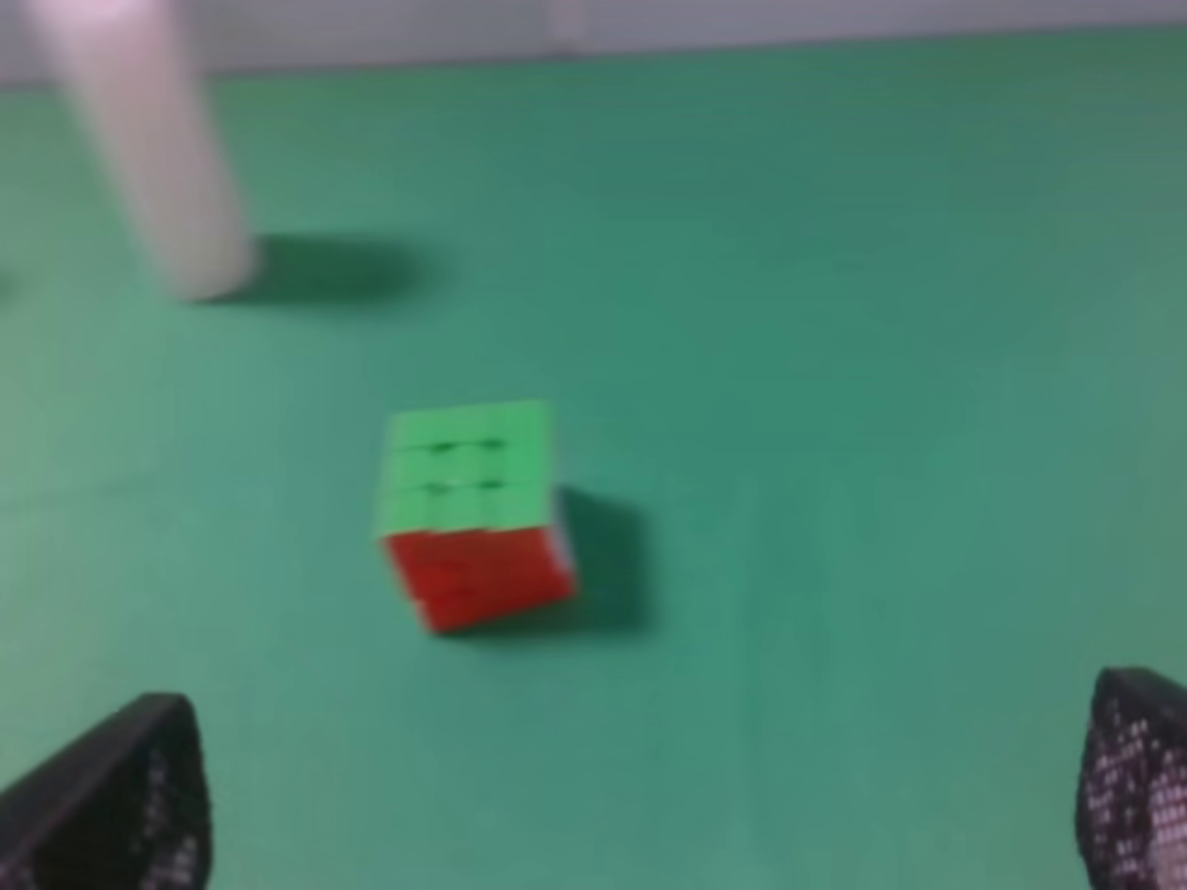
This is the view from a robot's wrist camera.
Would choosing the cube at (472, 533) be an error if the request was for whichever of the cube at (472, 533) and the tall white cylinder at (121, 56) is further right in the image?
No
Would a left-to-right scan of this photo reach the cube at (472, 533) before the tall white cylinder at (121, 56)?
No
